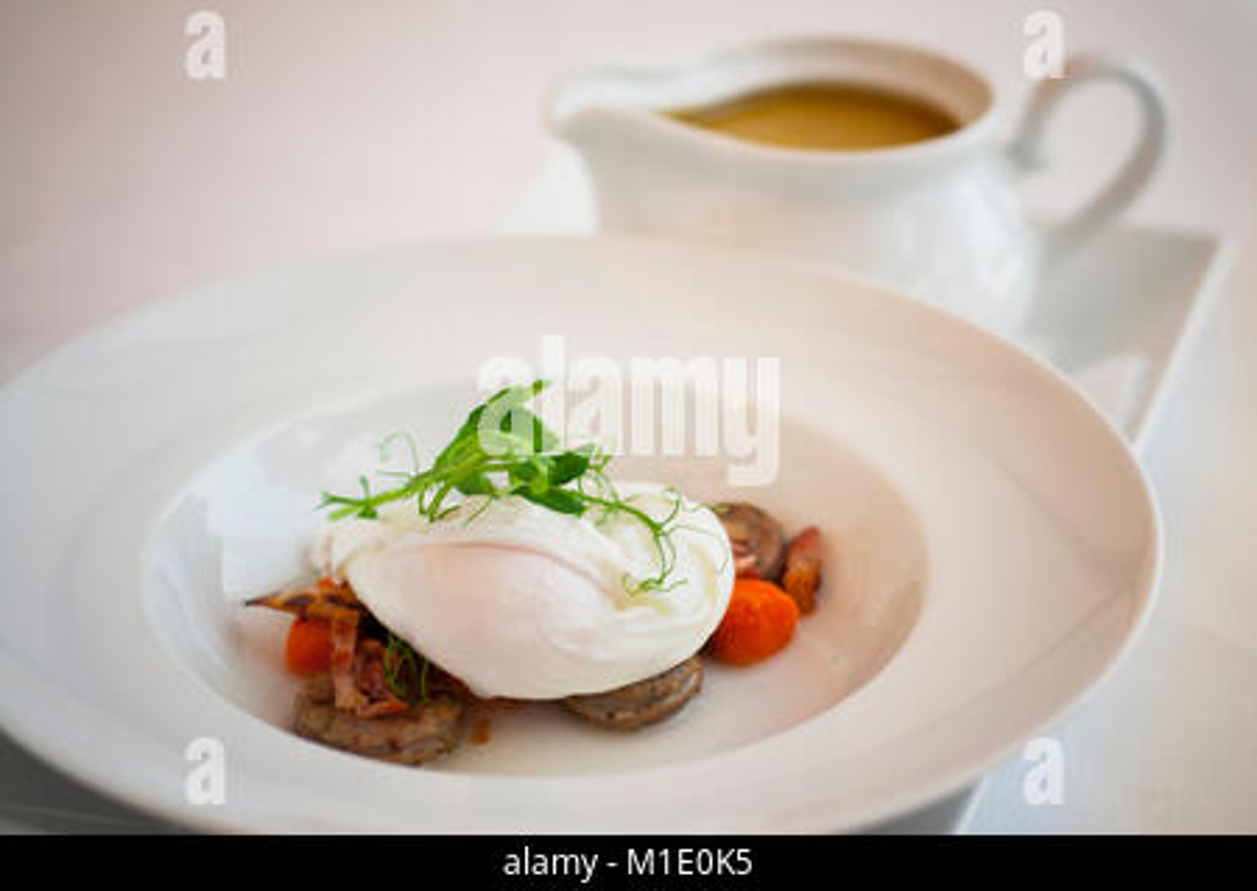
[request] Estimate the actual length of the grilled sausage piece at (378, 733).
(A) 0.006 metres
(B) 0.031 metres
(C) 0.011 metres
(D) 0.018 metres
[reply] (B) 0.031 metres
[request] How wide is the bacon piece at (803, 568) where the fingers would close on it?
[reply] 0.007 metres.
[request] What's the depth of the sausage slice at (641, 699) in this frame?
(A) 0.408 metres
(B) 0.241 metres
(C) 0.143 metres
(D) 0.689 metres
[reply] (A) 0.408 metres
